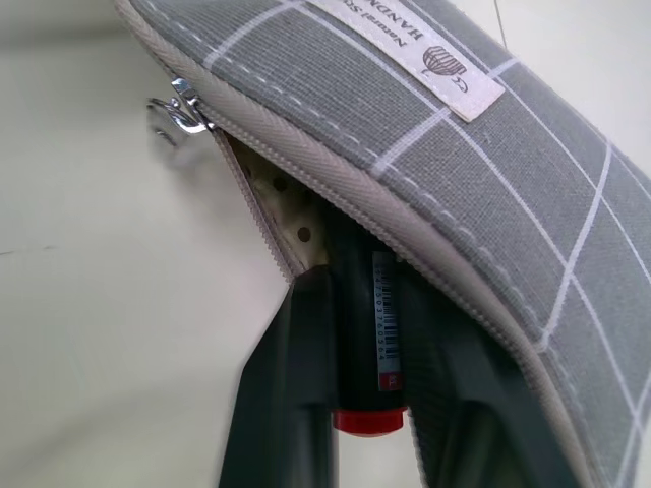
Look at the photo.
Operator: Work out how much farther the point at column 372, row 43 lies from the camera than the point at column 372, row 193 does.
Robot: 2.1 cm
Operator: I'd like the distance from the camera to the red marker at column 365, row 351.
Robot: 7.9 cm
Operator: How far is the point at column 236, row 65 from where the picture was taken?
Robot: 7.8 cm
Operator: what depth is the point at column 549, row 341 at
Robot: 7.1 cm
